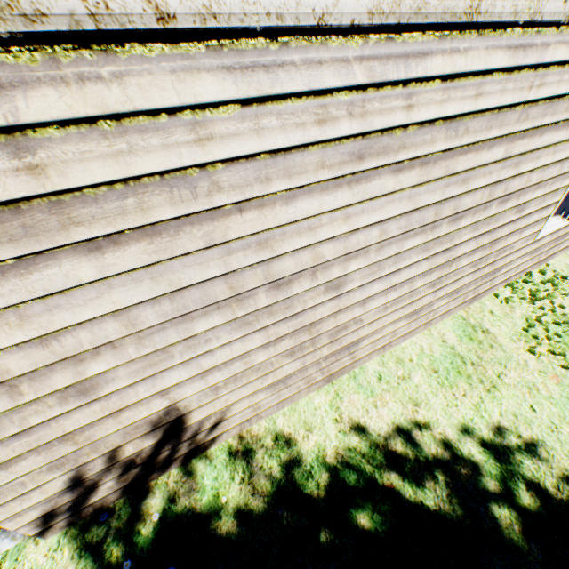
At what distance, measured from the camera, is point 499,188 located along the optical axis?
120 inches

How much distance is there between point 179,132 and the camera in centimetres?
132

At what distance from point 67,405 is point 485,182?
404 cm

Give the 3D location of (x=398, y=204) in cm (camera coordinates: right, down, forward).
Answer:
(96, -67, 239)

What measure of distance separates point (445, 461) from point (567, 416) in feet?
5.61

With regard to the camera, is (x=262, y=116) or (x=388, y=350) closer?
(x=262, y=116)

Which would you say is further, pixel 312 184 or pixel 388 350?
pixel 388 350

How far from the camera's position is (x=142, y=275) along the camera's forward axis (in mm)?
1634

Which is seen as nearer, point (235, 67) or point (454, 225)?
point (235, 67)

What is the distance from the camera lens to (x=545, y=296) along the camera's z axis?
4.86 meters

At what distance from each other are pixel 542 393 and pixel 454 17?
13.9ft

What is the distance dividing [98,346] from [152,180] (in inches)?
42.9

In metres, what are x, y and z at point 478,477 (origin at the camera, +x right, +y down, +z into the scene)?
(2.03, 2.02, 2.97)

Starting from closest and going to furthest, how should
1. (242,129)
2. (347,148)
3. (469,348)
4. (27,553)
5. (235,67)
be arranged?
(235,67)
(242,129)
(347,148)
(27,553)
(469,348)

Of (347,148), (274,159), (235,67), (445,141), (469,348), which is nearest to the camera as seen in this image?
(235,67)

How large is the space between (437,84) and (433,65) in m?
0.14

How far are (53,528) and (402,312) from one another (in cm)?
424

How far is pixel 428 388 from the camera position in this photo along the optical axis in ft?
12.2

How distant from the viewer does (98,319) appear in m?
1.66

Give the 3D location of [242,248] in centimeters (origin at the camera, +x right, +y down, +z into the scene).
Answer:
(-28, -24, 187)

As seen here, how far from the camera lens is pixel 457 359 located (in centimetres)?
404

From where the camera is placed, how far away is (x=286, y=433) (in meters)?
3.35

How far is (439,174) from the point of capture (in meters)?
2.42
